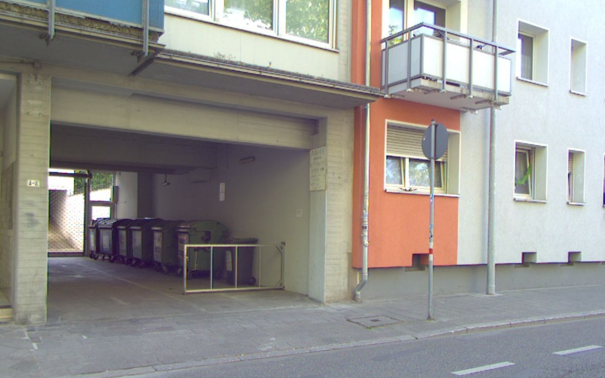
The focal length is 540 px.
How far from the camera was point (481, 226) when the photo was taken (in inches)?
487

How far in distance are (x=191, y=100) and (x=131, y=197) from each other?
1080 centimetres

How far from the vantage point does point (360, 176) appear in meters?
10.3

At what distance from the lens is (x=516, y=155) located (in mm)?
14207

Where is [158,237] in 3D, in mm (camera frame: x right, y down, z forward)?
(-3913, 1267, 14271)

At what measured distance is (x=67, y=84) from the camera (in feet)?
26.6

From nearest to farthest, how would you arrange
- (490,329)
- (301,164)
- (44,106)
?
(44,106) < (490,329) < (301,164)

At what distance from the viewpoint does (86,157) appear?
13.4 meters

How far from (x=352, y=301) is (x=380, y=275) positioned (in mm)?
1175

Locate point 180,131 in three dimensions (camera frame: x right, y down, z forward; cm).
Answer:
(-211, -94, 919)

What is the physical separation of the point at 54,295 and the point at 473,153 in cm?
908

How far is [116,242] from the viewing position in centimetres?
1748

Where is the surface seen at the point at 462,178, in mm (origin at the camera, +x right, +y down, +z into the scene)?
(3469, -199, 12069)

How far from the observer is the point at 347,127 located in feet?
34.5

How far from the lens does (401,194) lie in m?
11.0

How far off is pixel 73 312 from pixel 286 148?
5.52 meters

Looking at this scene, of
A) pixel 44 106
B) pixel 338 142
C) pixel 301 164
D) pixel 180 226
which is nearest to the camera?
pixel 44 106

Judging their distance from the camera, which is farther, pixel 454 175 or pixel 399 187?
pixel 454 175

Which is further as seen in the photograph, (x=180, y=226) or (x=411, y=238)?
(x=180, y=226)

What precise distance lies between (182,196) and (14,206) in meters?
9.22

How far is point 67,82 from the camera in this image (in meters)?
8.09

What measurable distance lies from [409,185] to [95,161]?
896 cm

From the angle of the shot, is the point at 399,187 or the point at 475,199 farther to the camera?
the point at 475,199
